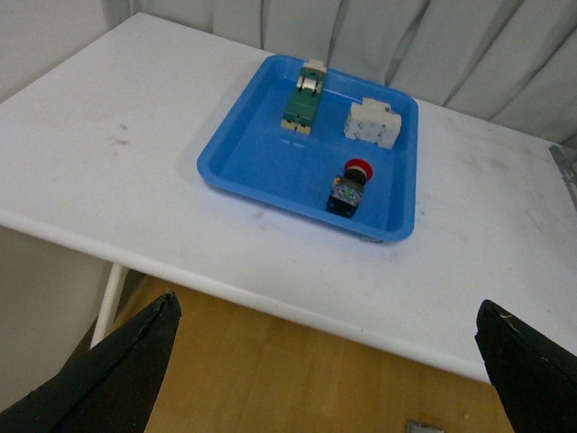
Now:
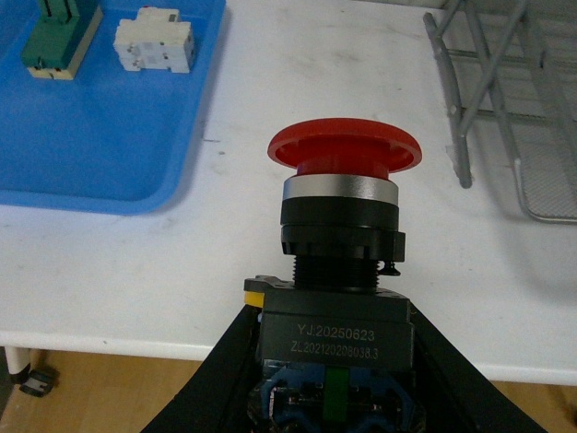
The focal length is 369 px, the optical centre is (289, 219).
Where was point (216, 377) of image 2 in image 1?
on the gripper
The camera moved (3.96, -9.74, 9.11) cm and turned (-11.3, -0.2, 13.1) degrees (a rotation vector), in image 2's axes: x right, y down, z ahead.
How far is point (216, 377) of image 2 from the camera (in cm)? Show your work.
Match in image 1: it moves with the camera, so can't triangulate
Depth ≈ 6.6 cm
